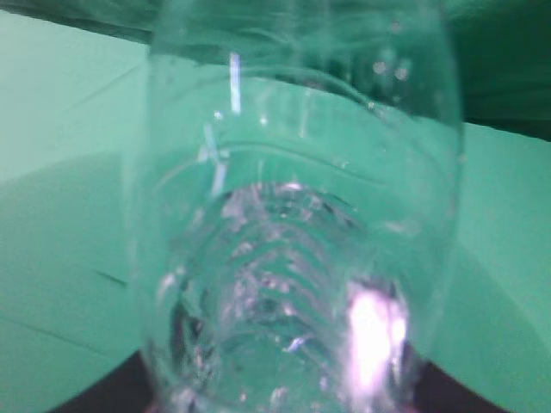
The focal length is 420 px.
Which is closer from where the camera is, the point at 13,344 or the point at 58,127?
the point at 13,344

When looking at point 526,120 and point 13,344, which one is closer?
point 13,344

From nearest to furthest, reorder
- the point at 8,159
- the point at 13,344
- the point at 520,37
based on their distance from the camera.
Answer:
the point at 13,344, the point at 8,159, the point at 520,37

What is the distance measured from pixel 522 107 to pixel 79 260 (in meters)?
0.43

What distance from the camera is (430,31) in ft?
1.37

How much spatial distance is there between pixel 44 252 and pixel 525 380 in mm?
271

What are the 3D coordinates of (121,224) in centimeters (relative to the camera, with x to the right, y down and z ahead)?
(-10.2, 2.2, 27.8)

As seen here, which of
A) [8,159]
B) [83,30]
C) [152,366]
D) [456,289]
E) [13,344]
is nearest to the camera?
[152,366]

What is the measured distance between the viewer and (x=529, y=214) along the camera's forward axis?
31.5 centimetres

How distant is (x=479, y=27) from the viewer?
402mm

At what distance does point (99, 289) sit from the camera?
235mm

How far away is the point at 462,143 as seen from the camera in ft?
1.28

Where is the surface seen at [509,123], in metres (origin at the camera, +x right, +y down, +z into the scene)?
(0.244, -0.072, 0.449)

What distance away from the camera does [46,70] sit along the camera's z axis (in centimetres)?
44.3

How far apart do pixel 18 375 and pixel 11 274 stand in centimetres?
6.5

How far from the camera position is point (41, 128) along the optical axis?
1.172 ft

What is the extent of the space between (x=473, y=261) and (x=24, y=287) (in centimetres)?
26.7

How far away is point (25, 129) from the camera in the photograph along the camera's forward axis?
0.35 m

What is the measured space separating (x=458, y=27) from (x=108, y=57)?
372 millimetres

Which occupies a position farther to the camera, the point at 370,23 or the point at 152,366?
the point at 370,23

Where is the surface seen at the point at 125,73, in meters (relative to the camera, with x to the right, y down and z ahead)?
(-0.162, -0.126, 0.454)

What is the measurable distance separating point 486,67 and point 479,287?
0.26 metres

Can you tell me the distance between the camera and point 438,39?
41.9 cm
